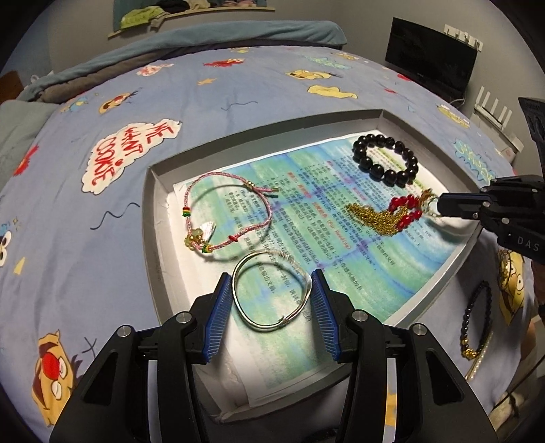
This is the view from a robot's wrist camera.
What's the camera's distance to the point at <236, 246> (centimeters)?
14.5 cm, roughly.
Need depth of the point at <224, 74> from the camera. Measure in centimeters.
It's about 40.2 cm away.
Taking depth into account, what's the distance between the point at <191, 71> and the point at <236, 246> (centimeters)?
It comes to 57.3 cm.
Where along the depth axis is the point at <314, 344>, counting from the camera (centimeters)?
That's 10.5 cm.
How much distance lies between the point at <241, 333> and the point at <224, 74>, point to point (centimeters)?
52.6 cm
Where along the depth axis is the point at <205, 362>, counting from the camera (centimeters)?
Maybe 6.2 cm.
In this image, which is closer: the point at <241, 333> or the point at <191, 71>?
The point at <241, 333>, by the look of it.
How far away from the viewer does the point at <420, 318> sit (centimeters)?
11.1 cm, roughly.
